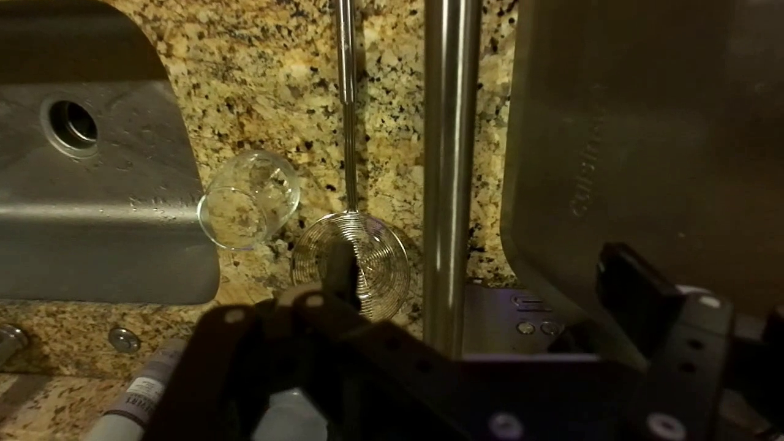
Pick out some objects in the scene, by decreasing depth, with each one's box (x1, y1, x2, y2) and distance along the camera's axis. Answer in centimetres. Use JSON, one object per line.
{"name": "stainless steel sink", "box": [0, 0, 219, 304], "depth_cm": 86.3}
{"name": "metal wire strainer", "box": [292, 0, 410, 320], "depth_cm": 56.9}
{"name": "white bottle", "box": [83, 339, 186, 441], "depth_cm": 54.3}
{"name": "clear glass cup", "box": [197, 151, 300, 251], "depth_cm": 50.8}
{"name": "metal pole", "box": [336, 0, 358, 212], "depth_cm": 43.8}
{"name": "metal pole", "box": [423, 0, 481, 358], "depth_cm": 20.2}

